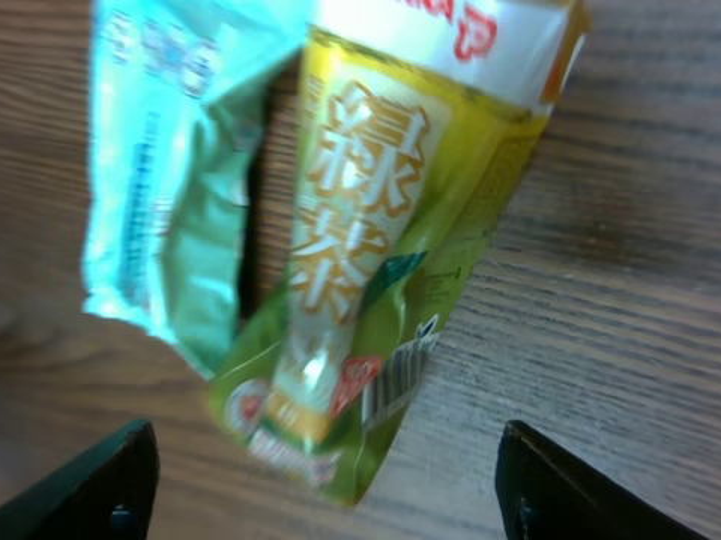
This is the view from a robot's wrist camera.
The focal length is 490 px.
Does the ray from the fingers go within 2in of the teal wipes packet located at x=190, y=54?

no

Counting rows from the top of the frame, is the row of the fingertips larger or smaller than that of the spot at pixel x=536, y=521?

smaller

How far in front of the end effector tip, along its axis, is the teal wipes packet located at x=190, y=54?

6.7cm

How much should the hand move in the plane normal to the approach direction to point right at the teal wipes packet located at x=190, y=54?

3.6cm left and 6.9cm up

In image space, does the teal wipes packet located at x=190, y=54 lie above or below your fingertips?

above

